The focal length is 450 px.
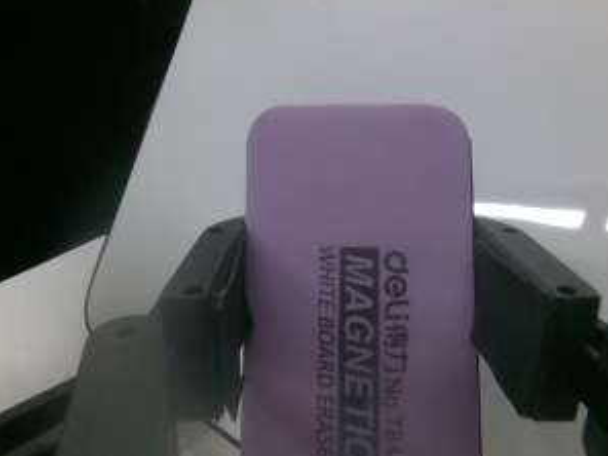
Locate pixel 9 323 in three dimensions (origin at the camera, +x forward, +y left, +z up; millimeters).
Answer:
(379, 246, -80)

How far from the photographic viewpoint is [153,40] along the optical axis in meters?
1.326

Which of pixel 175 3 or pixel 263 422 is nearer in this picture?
pixel 263 422

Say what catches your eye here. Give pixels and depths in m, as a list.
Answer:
- glossy white rectangular whiteboard (541, 99): 0.161 m
- purple rectangular magnetic whiteboard eraser (362, 276): 0.092 m

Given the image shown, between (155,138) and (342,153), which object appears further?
(155,138)

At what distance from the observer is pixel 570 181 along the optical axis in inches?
5.81

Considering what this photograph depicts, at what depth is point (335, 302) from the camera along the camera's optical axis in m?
0.092

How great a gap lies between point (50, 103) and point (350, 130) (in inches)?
47.86

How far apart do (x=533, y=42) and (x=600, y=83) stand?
32mm

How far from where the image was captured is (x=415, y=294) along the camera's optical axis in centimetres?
9.1

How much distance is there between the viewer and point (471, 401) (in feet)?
0.285

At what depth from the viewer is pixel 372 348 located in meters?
0.091

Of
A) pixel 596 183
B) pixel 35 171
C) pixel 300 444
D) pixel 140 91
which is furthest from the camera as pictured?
pixel 140 91

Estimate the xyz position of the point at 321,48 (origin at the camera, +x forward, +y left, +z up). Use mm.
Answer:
(237, -10, 96)

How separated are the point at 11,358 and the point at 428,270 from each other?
35.4 centimetres

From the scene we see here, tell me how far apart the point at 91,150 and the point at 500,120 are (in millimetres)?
1210

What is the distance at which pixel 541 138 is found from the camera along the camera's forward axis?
0.516 ft

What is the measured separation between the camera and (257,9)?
28.1 cm
